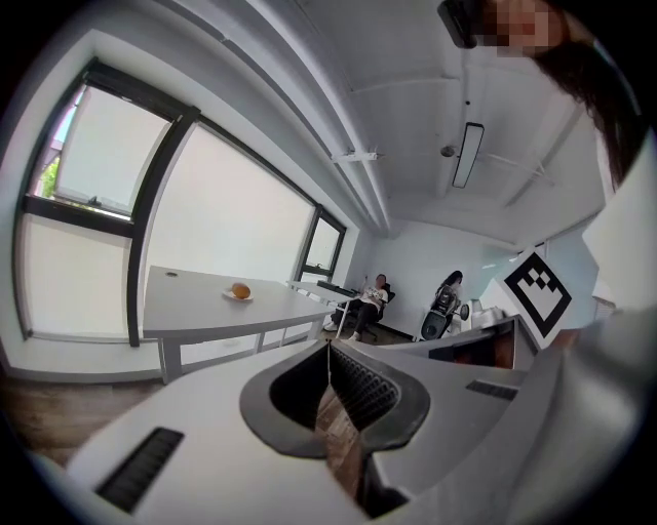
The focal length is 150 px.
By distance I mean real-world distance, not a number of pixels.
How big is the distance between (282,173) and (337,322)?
2.326 metres

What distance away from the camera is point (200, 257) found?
100.4 centimetres

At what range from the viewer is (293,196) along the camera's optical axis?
5.402 ft

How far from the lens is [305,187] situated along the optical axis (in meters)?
1.567

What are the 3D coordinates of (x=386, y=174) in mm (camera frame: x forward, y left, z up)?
(2845, -1220, 1818)

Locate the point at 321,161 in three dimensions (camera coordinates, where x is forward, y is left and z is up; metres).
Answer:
(1.394, 0.057, 1.015)

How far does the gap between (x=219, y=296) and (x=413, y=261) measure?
332.6 centimetres

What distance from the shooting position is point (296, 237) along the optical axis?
1.859 m

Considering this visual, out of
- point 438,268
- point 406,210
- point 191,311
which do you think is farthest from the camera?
point 406,210

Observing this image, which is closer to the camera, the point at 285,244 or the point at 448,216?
the point at 285,244

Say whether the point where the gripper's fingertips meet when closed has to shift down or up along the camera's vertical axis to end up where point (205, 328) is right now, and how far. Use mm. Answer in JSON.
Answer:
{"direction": "down", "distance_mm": 122}

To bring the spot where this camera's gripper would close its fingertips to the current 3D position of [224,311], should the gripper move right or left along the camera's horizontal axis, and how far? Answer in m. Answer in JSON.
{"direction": "left", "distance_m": 0.363}

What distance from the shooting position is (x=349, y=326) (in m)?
2.816

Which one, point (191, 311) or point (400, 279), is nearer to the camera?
point (191, 311)

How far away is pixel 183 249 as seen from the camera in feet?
2.881

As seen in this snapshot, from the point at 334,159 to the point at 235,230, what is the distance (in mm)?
1077

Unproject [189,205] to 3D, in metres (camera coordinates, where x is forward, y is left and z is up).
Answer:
(0.842, 0.976, 0.402)

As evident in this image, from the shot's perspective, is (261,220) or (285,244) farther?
(285,244)

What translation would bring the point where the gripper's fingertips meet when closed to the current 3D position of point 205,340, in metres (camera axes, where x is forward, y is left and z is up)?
(0.226, 0.345, -0.165)

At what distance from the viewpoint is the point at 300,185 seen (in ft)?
5.094

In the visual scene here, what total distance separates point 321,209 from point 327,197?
34.3 cm

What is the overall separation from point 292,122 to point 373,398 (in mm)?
1497

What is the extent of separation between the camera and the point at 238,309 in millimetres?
520

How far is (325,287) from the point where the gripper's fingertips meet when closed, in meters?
1.661

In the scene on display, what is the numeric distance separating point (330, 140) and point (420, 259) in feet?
9.367

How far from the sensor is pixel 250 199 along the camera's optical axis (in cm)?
124.8

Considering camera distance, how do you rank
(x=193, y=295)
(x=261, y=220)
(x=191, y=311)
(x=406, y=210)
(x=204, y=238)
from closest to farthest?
(x=191, y=311), (x=193, y=295), (x=204, y=238), (x=261, y=220), (x=406, y=210)
